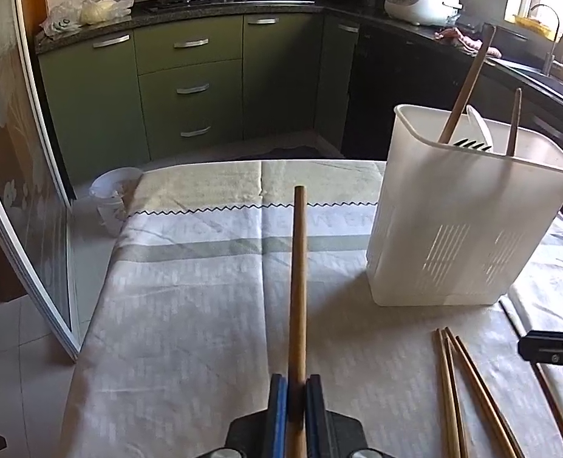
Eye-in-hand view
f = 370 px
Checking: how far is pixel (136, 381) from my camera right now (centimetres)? 23.9
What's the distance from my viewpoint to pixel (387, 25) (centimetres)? 121.6
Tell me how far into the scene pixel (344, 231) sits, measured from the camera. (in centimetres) 37.4
